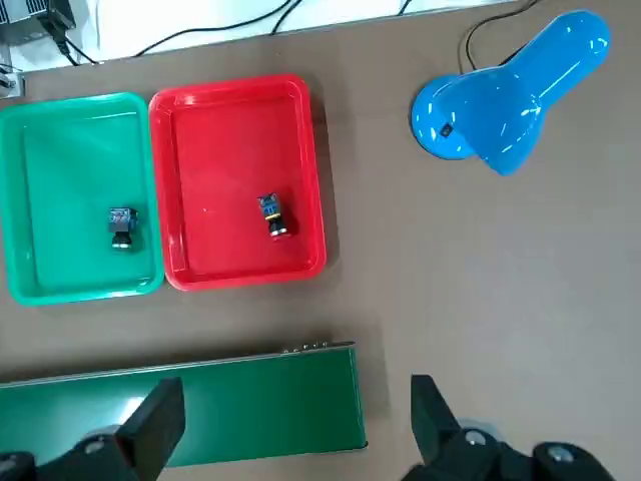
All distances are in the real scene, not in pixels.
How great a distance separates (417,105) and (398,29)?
5.36 inches

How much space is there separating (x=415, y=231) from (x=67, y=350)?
62.6 cm

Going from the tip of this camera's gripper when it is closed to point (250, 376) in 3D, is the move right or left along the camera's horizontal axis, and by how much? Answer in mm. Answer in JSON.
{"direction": "left", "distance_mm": 98}

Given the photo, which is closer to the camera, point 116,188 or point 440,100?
point 440,100

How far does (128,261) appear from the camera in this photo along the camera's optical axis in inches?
25.86

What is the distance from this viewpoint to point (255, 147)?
2.136 ft

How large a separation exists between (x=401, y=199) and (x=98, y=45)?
58.4 cm

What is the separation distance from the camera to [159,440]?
0.119m

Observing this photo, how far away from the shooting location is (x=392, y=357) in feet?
2.114

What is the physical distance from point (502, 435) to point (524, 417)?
47 millimetres

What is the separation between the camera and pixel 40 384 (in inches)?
23.33

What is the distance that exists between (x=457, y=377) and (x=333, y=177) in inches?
15.39

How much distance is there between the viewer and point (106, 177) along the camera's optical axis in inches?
25.94

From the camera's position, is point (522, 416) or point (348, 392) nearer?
point (348, 392)

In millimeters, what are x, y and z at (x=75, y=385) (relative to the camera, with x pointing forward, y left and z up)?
(590, 378, -219)

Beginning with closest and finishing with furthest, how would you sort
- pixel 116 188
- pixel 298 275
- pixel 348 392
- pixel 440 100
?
pixel 440 100 → pixel 348 392 → pixel 298 275 → pixel 116 188

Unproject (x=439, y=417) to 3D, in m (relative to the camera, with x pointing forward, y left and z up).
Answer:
(0.108, -0.033, -0.049)

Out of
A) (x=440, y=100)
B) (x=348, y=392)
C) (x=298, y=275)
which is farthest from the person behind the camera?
(x=298, y=275)

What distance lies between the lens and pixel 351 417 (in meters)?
0.577

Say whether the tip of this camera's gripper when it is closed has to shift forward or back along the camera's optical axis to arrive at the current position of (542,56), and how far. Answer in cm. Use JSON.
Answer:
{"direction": "forward", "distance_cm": 16.7}

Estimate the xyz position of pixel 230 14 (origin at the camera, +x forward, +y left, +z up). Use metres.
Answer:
(0.658, 0.155, 0.389)

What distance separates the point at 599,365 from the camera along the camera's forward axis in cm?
63.4

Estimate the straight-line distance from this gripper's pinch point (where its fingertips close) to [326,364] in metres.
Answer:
0.443

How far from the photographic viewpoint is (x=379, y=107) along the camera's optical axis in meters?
0.649

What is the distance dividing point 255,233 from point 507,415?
0.515m

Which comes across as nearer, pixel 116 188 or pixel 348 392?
pixel 348 392

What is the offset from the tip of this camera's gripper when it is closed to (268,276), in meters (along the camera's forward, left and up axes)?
(0.465, 0.076, 0.001)
